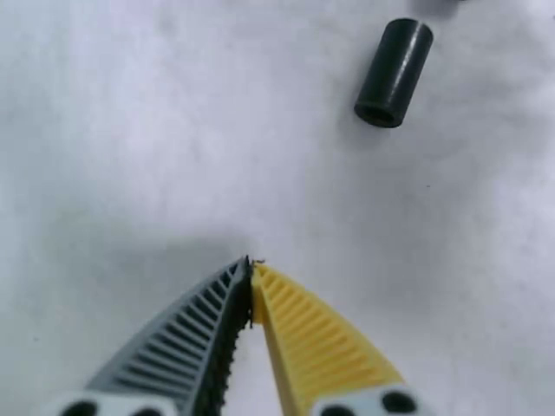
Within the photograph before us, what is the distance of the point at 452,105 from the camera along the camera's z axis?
0.146m

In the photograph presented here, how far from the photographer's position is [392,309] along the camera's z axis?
0.138 meters

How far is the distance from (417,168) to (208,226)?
8.0 centimetres

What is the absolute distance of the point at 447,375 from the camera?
134 millimetres

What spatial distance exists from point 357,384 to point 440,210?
8.1 centimetres

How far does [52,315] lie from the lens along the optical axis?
14.1 cm

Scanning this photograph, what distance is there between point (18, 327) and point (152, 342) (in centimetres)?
8.2

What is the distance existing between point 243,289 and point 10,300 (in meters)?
0.091

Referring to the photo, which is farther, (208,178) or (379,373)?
(208,178)

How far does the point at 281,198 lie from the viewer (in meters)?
0.144

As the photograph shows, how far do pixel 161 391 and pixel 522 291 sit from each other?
123 millimetres

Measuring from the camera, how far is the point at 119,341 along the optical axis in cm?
13.9

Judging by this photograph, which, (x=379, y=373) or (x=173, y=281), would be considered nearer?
(x=379, y=373)

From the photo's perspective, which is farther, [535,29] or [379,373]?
[535,29]

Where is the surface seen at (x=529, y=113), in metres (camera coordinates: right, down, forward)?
(0.092, -0.035, 0.145)

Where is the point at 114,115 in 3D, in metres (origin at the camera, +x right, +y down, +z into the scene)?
(-0.063, -0.036, 0.150)

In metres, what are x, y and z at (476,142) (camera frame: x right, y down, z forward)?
(0.073, -0.024, 0.144)

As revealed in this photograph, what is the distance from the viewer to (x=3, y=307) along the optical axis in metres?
0.142

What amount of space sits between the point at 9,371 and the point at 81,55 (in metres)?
0.120

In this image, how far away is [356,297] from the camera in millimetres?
139

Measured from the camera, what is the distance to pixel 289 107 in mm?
149
